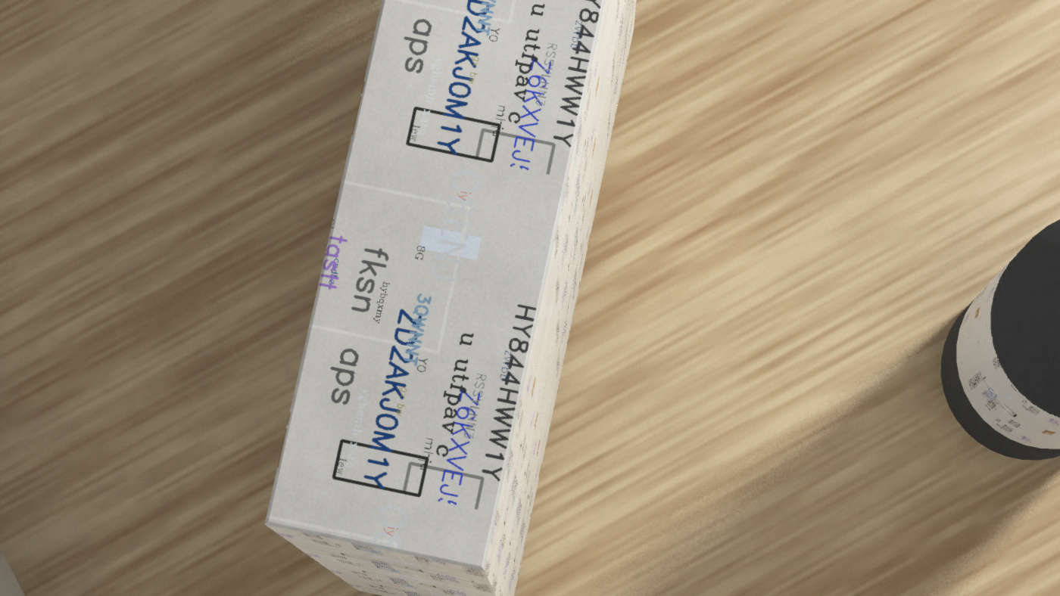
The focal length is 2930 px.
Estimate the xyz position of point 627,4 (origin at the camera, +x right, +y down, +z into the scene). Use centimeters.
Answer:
(2.9, -8.6, 86.3)

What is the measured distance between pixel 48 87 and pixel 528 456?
27.0 centimetres

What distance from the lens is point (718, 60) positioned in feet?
3.268

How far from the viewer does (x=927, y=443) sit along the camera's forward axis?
976 mm

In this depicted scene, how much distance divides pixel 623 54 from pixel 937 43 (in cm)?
12.6

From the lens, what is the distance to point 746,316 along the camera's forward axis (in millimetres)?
983

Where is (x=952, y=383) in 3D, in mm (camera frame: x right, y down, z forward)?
(138, 28, 955)

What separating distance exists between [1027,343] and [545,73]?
0.216m

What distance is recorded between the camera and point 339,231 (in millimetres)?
674

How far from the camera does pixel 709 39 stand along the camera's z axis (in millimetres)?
997

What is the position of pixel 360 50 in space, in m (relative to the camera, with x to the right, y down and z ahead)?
(-0.058, -0.084, 0.998)

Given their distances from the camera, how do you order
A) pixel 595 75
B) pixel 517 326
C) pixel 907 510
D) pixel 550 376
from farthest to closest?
pixel 907 510
pixel 550 376
pixel 595 75
pixel 517 326

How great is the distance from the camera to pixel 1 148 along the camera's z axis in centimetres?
99.4

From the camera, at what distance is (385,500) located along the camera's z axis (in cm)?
66.5

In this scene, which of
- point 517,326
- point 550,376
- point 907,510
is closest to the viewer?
point 517,326

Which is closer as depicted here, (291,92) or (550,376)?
(550,376)

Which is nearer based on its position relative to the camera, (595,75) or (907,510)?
(595,75)

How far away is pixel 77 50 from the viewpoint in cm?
99.9

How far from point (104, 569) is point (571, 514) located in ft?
0.512

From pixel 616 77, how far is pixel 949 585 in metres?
0.207

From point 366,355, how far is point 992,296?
0.871 feet

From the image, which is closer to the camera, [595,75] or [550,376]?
[595,75]

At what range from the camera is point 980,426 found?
94.9 centimetres
